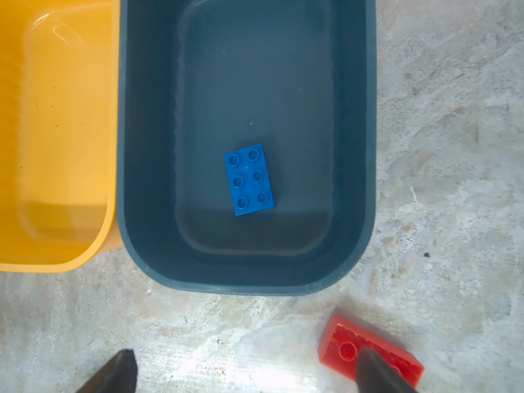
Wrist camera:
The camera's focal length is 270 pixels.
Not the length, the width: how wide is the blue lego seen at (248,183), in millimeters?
My estimate is 31 mm.
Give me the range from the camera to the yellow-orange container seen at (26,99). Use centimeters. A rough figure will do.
27 cm from the camera.
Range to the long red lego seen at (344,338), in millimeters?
Its depth is about 196 mm.
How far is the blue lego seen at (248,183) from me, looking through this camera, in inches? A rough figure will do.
Estimated at 8 in.
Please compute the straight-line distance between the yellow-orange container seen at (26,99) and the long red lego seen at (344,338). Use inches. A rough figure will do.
Around 14 in.
